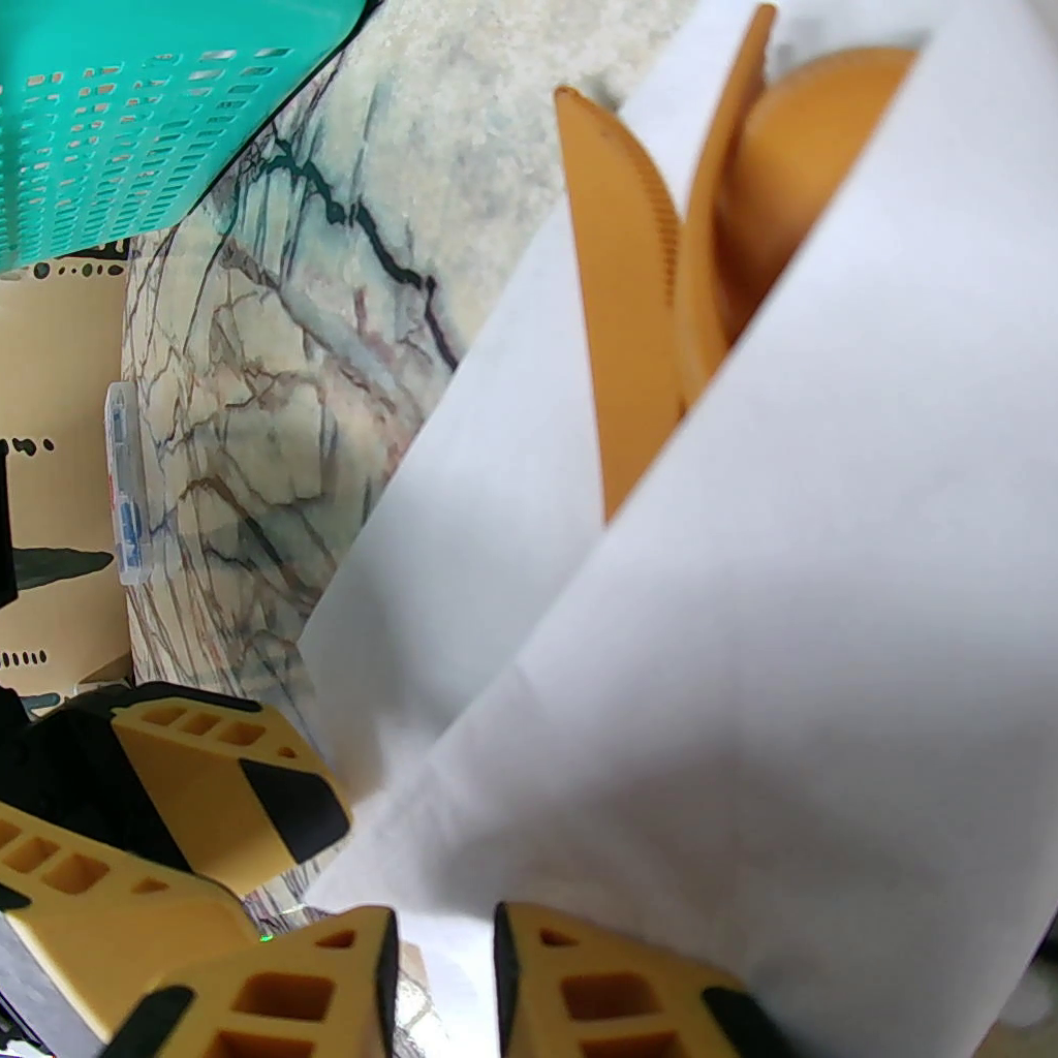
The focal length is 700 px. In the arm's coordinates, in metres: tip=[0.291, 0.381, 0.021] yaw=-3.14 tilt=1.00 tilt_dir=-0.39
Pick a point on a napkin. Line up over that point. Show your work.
Napkin: at (804, 728)
Where the gripper would land: (547, 846)
Gap right in the image ≈ 0.040 m
Gap up in the image ≈ 0.035 m
Image right, in the arm's axes = (cos(yaw), sin(yaw)) = (cos(-3.14), sin(-3.14)) = (-1.000, -0.002)
Image up, in the arm's axes = (-sin(yaw), cos(yaw)) = (0.002, -1.000)
Move = gap right × image right + gap up × image up = 0.040 × (-1.000, -0.002) + 0.035 × (0.002, -1.000) = (-0.040, -0.035) m
Target = tip + move = (0.291, 0.381) + (-0.040, -0.035) = (0.251, 0.346) m
Length of the move = √((-0.040)² + (-0.035)²) = 0.053 m
Lined up before moving (within 0.02 m)? 0.053 ≥ 0.02, so no
